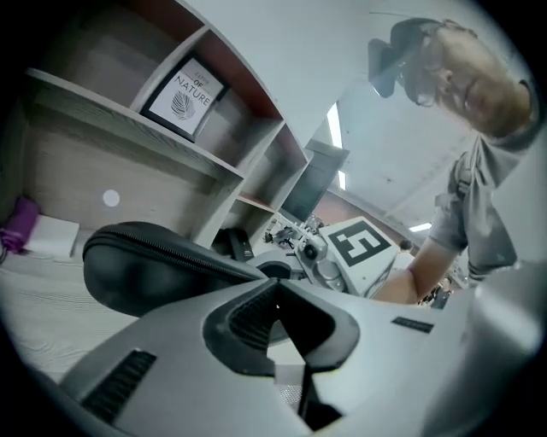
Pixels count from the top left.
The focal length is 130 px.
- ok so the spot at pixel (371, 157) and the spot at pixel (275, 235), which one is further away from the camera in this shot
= spot at pixel (275, 235)
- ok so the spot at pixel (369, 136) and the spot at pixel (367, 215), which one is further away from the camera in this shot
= spot at pixel (367, 215)
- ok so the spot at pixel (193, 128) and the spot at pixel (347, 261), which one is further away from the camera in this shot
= spot at pixel (193, 128)
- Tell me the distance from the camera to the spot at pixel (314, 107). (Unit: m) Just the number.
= 0.54
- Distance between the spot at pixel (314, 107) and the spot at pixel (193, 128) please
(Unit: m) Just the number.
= 0.62
